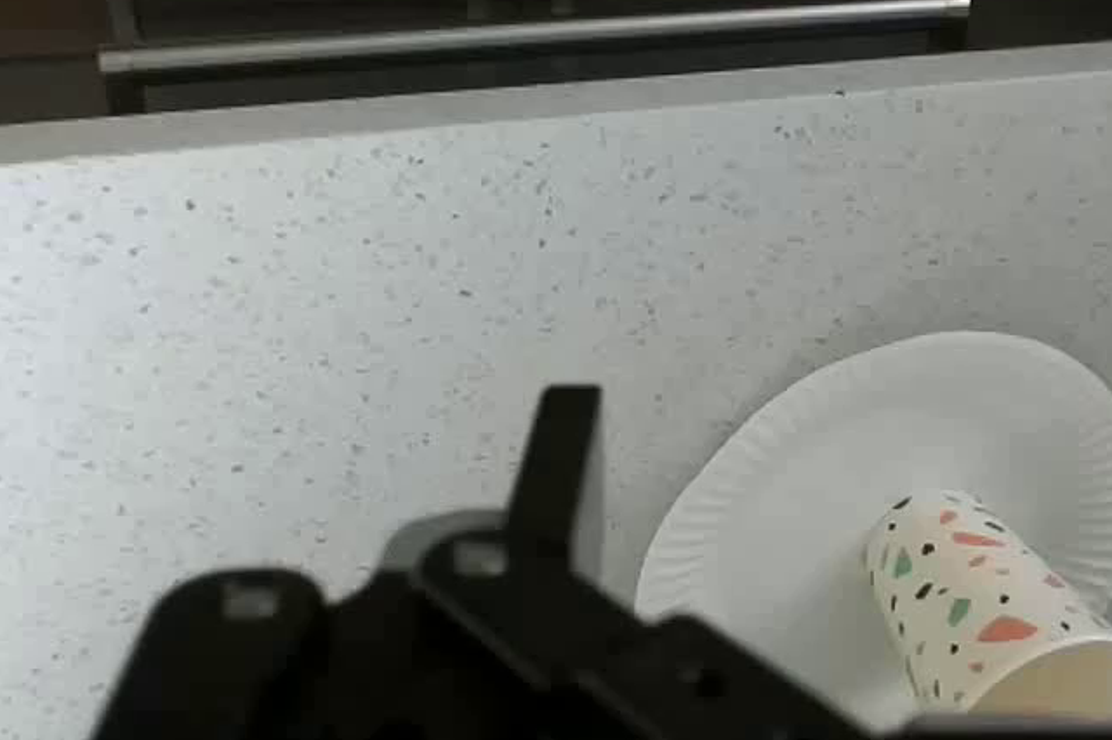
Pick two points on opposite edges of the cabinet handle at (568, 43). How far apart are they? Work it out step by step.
Physical span ≈ 32.2 cm
Edge pixels: (104, 80), (970, 12)
Span in pixels = √((970 − 104)² + (80 − 12)²) = 869 px
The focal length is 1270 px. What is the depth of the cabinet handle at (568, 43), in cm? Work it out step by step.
Depth = focal length × physical span / span in pixels = 1270 × 32.2 / 869 = 47.1 cm
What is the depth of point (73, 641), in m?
0.440
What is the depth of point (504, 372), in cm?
44.1
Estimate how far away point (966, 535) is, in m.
0.496
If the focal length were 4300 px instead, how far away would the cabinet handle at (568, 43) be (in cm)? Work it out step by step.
Depth = focal length × physical span / span in pixels = 4300 × 32.2 / 869 = 159.3 cm
